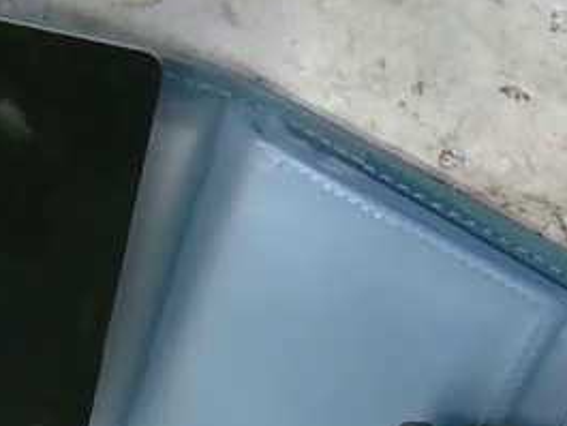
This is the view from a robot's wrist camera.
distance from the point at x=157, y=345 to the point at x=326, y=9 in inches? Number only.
2.5
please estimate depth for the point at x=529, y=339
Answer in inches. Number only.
5.4
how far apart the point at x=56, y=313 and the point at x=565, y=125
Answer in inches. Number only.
3.4
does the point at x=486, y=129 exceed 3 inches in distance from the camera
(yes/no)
yes
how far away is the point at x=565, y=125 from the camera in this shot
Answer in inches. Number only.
5.3
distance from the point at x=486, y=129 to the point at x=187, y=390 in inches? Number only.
2.7
